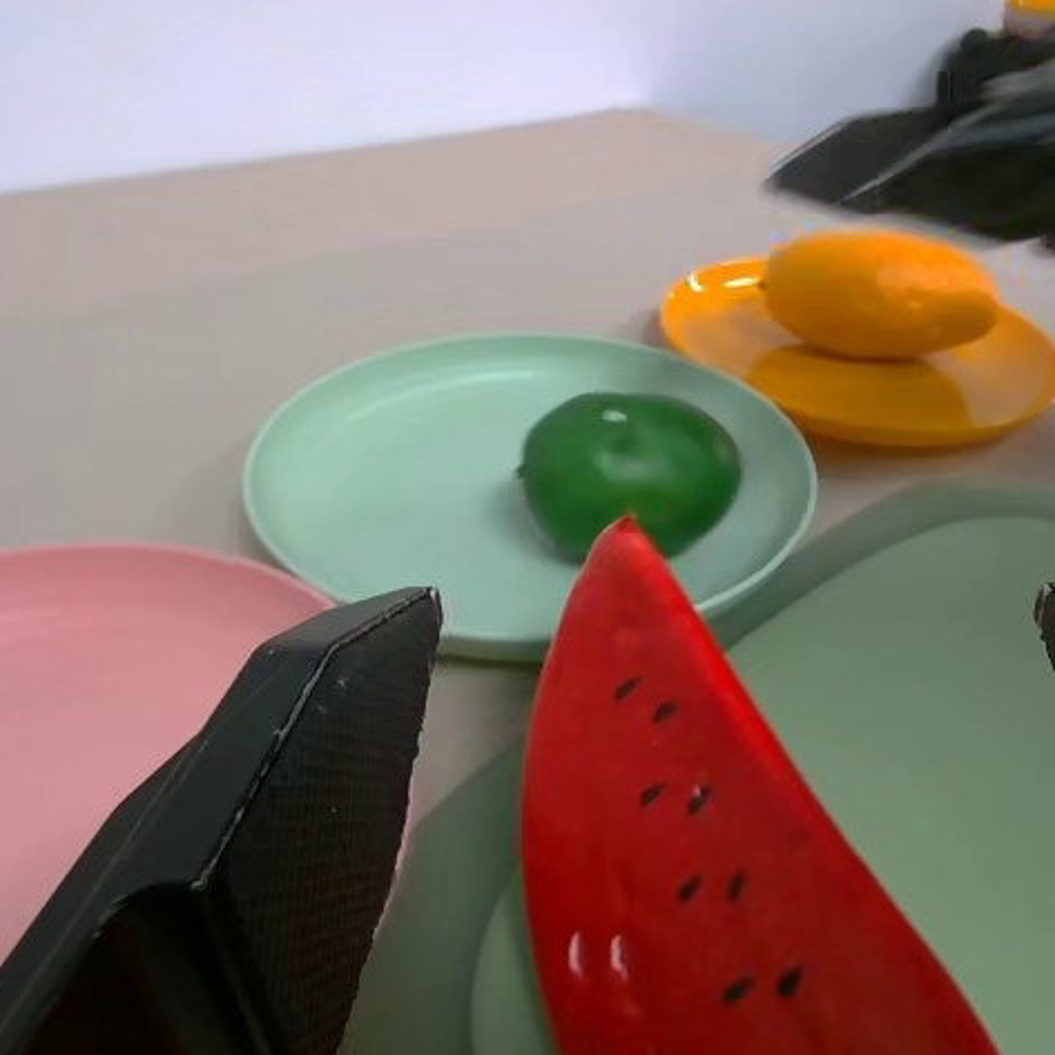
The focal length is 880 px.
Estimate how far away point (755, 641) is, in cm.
26.2
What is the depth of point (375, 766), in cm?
8.2
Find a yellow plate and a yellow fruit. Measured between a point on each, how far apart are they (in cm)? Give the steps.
Yellow plate: at (962, 395), depth ≈ 40.1 cm
Yellow fruit: at (877, 295), depth ≈ 39.9 cm
Difference in the image plane ≈ 6.0 cm
Depth difference = 40.1 − 39.9 = 0.2 cm
Distance = √(difference in the image plane² + depth difference²) = √(6.0² + 0.2²) = 6.0 cm
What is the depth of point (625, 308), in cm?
48.7
